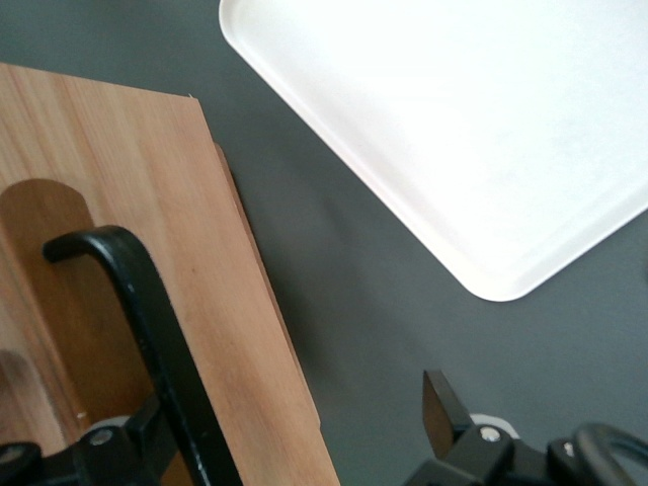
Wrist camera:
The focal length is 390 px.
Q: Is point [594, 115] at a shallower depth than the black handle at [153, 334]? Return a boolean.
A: false
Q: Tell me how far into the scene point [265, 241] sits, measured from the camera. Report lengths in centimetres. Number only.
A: 41.9
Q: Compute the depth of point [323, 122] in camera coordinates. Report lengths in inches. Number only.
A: 14.2
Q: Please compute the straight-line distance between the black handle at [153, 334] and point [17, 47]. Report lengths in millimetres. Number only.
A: 593
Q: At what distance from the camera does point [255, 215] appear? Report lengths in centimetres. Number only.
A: 41.6
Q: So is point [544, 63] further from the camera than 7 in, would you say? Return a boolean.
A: true
